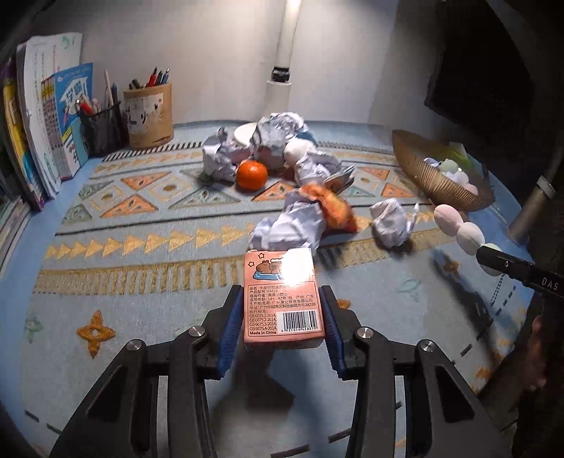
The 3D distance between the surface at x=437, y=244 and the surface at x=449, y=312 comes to 11.1 cm.
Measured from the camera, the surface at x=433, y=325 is 16.4 cm away.
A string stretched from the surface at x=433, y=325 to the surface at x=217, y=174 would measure 30.7 cm.
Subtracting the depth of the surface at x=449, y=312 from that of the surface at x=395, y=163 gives 24.7 cm.
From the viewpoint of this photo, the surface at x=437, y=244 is 25.0 cm away.
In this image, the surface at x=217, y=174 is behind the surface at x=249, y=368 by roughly 13.6 cm.
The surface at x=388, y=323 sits 16.5 cm from the camera.
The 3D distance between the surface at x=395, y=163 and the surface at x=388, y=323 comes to 38.7 cm.
